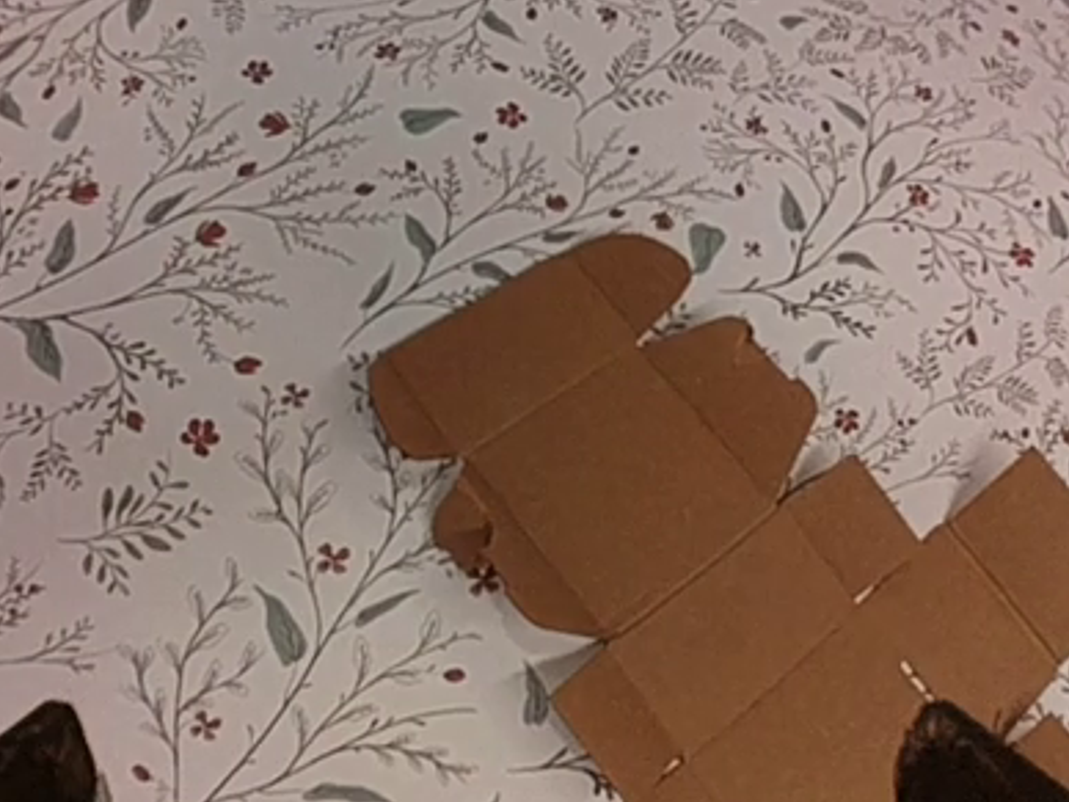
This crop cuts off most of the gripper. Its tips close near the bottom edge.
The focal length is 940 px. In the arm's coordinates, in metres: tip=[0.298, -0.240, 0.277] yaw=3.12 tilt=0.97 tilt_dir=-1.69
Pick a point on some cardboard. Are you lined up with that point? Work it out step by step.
Cardboard: pixel (781, 635)
Spot straight below the gripper: (401, 785)
Error right in the image ≈ 0.160 m
Error up in the image ≈ 0.059 m
Image right, in the arm's axes = (cos(yaw), sin(yaw)) = (cos(3.12), sin(3.12)) = (-1.000, 0.022)
Image up, in the arm's axes = (-sin(yaw), cos(yaw)) = (-0.022, -1.000)
Move = error right × image right + error up × image up = 0.160 × (-1.000, 0.022) + 0.059 × (-0.022, -1.000) = (-0.161, -0.055) m
New position = tip + move = (0.298, -0.240) + (-0.161, -0.055) = (0.137, -0.295) m
Distance to move = √((-0.161)² + (-0.055)²) = 0.170 m
Lined up (within 0.02 m)? 0.170 ≥ 0.02, so no
